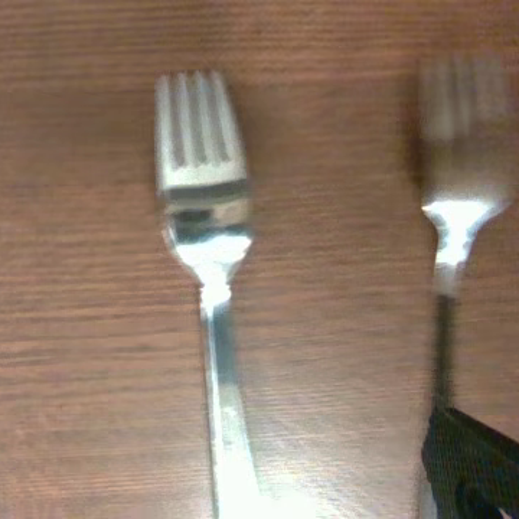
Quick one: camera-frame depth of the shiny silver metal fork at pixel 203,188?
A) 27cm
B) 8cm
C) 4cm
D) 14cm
D) 14cm
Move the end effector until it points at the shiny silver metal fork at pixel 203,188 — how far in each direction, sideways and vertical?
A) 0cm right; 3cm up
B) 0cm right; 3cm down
A) 0cm right; 3cm up
